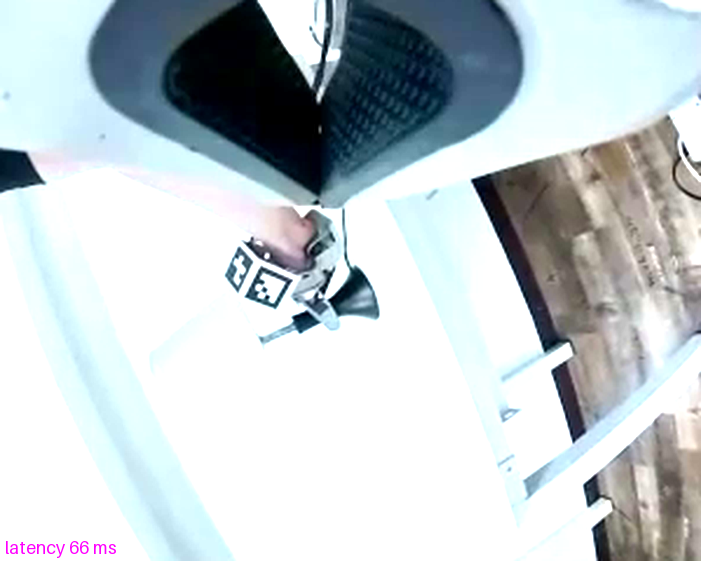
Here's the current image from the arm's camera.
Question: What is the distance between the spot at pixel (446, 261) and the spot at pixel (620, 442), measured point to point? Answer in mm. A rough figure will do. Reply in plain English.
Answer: Looks like 457 millimetres.

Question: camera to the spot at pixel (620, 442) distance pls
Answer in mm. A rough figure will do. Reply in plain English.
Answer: Depth: 504 millimetres.

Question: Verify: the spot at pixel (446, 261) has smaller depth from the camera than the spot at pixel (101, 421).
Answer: yes

